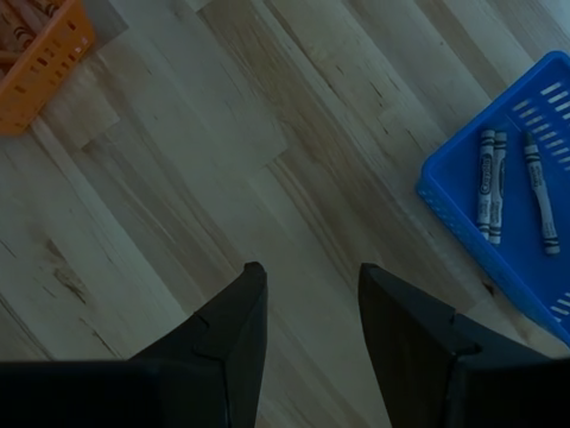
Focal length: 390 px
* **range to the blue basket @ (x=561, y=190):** 275 mm
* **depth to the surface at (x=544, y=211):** 267 mm
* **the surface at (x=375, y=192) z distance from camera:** 274 mm
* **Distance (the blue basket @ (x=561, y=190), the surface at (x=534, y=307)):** 103 mm
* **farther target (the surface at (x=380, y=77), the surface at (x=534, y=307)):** the surface at (x=380, y=77)
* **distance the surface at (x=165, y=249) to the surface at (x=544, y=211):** 265 mm
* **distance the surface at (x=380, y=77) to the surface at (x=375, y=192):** 83 mm
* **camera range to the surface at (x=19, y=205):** 263 mm
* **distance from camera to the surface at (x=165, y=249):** 266 mm
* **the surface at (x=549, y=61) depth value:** 220 mm
